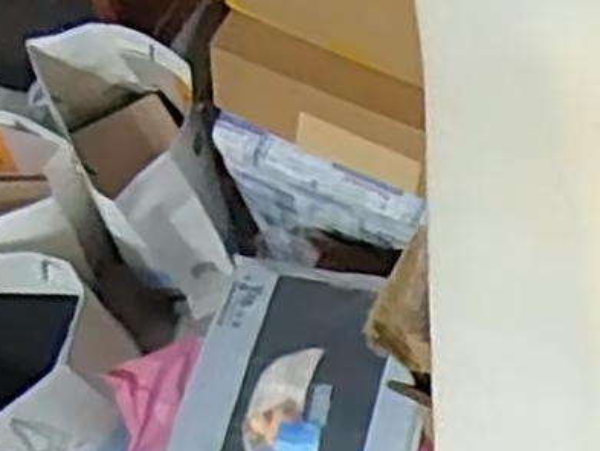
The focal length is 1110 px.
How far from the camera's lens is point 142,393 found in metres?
1.10

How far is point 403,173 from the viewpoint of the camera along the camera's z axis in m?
1.12

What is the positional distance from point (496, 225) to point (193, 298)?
84.1 cm

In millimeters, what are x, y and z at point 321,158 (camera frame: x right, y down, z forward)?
(23, -70, 1163)

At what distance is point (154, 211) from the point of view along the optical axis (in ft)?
4.20

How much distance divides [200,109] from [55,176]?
0.570ft

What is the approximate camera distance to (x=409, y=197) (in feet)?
3.68

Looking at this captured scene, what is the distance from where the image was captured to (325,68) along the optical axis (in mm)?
1118

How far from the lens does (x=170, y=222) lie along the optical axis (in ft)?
4.30

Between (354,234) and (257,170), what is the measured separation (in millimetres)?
126

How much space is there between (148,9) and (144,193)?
1.296 ft

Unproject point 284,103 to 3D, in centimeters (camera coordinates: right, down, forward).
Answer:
(-1.5, -12.5, 114.8)

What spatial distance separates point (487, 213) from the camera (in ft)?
2.24

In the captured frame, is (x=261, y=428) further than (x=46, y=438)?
No

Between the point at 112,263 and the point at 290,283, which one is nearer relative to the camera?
the point at 290,283

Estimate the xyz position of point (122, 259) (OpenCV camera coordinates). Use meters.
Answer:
(-0.213, 0.041, 1.385)

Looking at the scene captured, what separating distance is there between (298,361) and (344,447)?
0.10m

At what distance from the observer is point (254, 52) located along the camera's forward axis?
112.9cm

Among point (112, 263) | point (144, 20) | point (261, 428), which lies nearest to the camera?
point (261, 428)

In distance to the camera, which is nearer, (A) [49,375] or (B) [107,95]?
(A) [49,375]

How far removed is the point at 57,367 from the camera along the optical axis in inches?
46.04

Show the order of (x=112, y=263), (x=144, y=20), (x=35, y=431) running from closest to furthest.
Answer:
(x=35, y=431) < (x=112, y=263) < (x=144, y=20)

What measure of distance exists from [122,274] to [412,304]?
668mm
